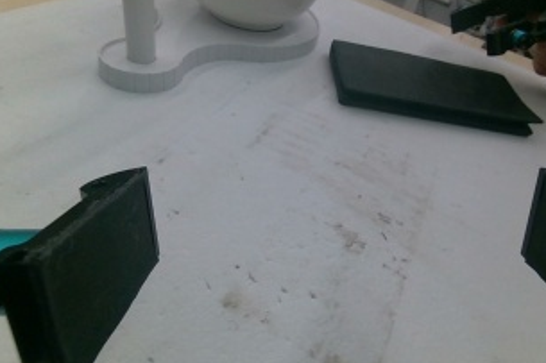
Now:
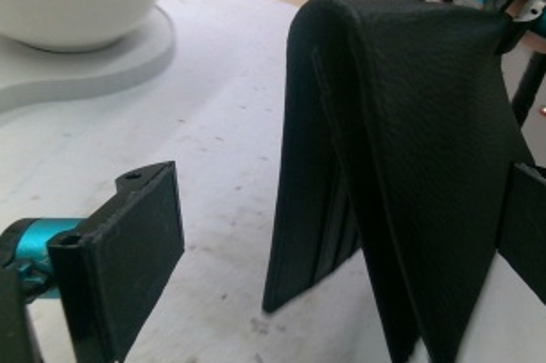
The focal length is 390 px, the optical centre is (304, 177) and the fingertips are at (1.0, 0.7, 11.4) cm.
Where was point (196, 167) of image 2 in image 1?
[336, 118]
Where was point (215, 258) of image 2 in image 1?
[353, 173]
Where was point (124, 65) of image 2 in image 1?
[286, 42]
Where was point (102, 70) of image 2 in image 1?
[272, 44]
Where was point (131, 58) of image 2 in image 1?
[290, 39]
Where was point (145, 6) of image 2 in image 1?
[308, 4]
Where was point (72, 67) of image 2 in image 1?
[252, 39]
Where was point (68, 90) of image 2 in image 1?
[249, 54]
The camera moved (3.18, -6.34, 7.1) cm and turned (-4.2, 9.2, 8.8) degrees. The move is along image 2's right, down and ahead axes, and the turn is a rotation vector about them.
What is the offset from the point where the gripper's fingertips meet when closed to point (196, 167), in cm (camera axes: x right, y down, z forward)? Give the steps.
In image 1: (336, 118)
Lens distortion: small
Corrected for the turn = (336, 118) rotated by (4.2, -9.2, -8.8) degrees = (262, 89)
Shift in y = 89 - 167 = -78 px
Pixels from centre = 89 - 177 = -88 px
Depth = (focal length * move down - pixels from centre * move ahead) / shift = (390 * (-6.34) - (-88) * 7.1) / (-78) = (-2472.6 - (-624.8)) / (-78) = -1847.8 / (-78) = 23.7 cm
Right of the camera = (x - centre x) * depth / focal length = (196 - 304) * 23.7 / 390 = -6.6 cm
Down from the camera = (y - centre y) * depth / focal length = (167 - 177) * 23.7 / 390 = -0.6 cm
Offset = (right, down, depth) - fingertips = (-6.6, -0.6, 23.7) - (1.0, 0.7, 11.4) = (-7.6, -1.3, 12.3) cm
Is that point where the fingertips would close? no
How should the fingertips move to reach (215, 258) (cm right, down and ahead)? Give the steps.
In image 1: (353, 173)
Lens distortion: small
Corrected for the turn = (353, 173) rotated by (4.2, -9.2, -8.8) degrees = (287, 142)
Shift in y = 142 - 258 = -116 px
Pixels from centre = 142 - 177 = -35 px
Depth = (focal length * move down - pixels from centre * move ahead) / shift = (390 * (-6.34) - (-35) * 7.1) / (-116) = (-2472.6 - (-248.5)) / (-116) = -2224.1 / (-116) = 19.2 cm
Right of the camera = (x - centre x) * depth / focal length = (215 - 304) * 19.2 / 390 = -4.4 cm
Down from the camera = (y - centre y) * depth / focal length = (258 - 177) * 19.2 / 390 = 4.0 cm
Offset = (right, down, depth) - fingertips = (-4.4, 4.0, 19.2) - (1.0, 0.7, 11.4) = (-5.4, 3.3, 7.8) cm
Is that point where the fingertips would close? no
